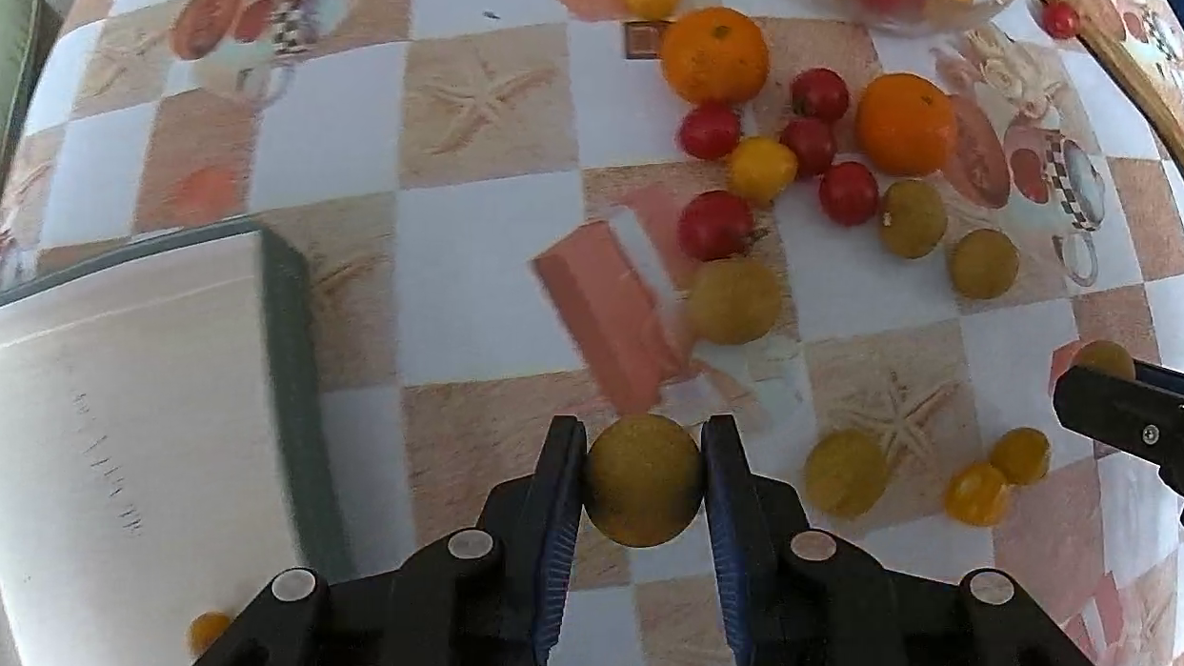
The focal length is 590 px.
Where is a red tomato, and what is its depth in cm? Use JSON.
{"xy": [847, 192], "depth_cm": 18.2}
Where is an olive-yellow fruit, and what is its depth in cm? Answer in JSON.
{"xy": [640, 489], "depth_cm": 10.2}
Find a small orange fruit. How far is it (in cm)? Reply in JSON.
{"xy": [905, 119], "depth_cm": 18.0}
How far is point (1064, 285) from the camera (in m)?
0.200
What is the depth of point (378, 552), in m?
0.152
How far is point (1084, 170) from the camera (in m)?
0.219
